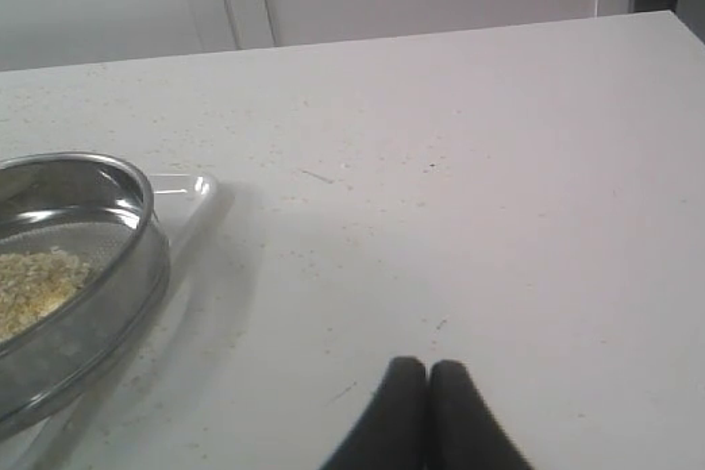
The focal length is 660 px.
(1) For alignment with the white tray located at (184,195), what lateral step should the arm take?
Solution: Measured sideways from the fingers, the position of the white tray located at (184,195) is 0.167 meters left.
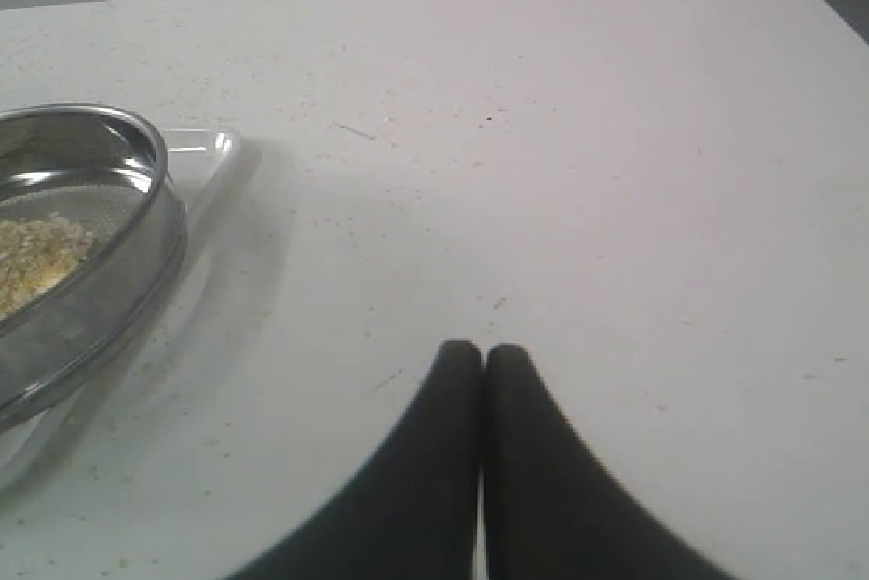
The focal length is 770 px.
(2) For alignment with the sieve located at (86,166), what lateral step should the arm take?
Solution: Measured sideways from the fingers, the position of the sieve located at (86,166) is 0.227 meters left.
